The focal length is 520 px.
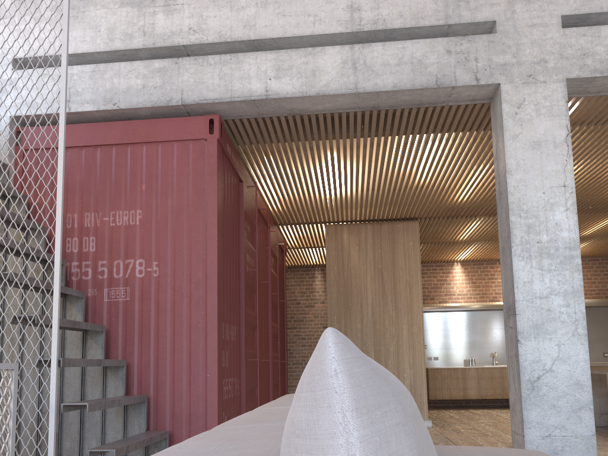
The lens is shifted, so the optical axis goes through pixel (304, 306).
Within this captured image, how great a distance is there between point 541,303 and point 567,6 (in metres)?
2.51

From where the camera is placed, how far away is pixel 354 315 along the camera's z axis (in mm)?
8125

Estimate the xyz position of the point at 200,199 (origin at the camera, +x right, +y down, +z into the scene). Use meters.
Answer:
(-0.91, -0.94, 4.58)

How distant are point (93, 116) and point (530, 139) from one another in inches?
151

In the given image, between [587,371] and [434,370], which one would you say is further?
[434,370]

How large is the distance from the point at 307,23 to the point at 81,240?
276cm

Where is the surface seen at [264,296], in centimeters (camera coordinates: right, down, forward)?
(-54, -13, 711)

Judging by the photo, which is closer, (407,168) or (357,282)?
(407,168)

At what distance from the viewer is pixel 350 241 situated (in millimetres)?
8263

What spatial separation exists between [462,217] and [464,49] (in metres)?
4.17

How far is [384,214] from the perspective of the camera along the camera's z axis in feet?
26.5

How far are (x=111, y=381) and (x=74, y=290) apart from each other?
0.82 meters

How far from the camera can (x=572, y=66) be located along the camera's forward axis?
14.1ft

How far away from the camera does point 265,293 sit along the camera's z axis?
7.18 meters

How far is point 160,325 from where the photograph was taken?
448 centimetres

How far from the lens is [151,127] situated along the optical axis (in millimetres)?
4680

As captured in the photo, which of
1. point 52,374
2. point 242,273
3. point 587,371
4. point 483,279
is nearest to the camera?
point 52,374

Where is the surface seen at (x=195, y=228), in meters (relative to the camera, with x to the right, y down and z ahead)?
(-0.95, -0.68, 4.56)

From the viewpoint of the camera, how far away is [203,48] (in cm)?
469

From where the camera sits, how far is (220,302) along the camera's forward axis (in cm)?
455

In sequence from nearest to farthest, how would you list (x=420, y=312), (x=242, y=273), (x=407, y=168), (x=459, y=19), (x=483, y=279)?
(x=459, y=19)
(x=242, y=273)
(x=407, y=168)
(x=420, y=312)
(x=483, y=279)

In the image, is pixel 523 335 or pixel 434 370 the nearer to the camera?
pixel 523 335

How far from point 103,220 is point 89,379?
1.40m
